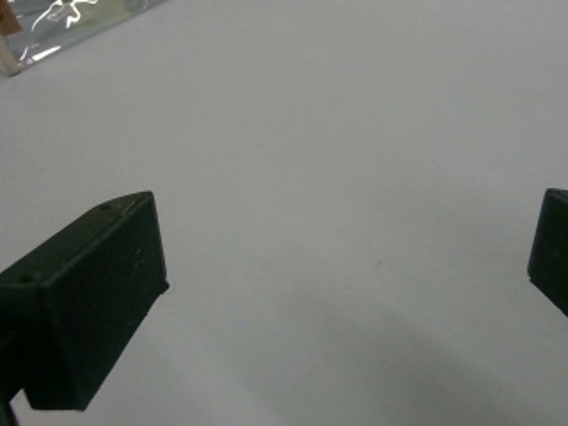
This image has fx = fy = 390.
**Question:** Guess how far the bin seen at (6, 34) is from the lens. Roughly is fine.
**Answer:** Around 32 cm.

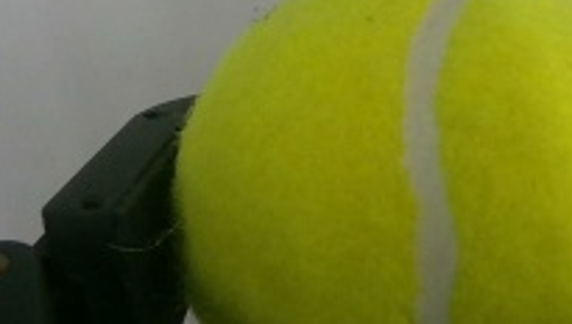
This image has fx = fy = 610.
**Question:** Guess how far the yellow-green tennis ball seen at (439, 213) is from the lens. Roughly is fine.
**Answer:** Around 6 cm.

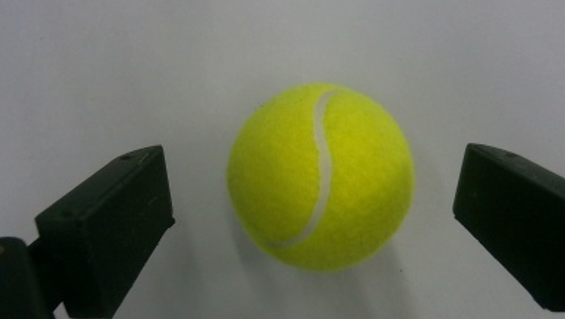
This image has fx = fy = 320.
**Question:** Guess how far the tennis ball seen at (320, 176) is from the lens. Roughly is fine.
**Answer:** Around 9 cm.

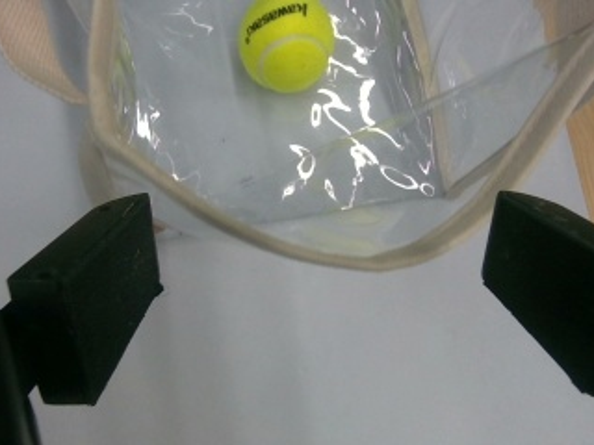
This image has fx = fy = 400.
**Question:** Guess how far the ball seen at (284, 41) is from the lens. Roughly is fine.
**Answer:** Around 26 cm.

